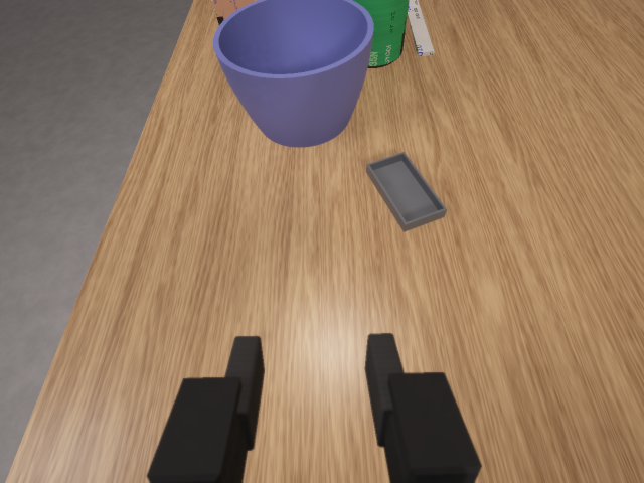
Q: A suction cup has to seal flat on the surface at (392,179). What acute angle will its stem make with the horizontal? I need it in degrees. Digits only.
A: 90
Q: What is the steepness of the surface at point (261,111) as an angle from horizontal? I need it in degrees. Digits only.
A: 78
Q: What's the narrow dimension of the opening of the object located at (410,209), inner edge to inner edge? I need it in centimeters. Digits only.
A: 3
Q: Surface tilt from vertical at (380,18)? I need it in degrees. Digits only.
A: 0
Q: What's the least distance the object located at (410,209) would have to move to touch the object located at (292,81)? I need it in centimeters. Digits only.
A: 5
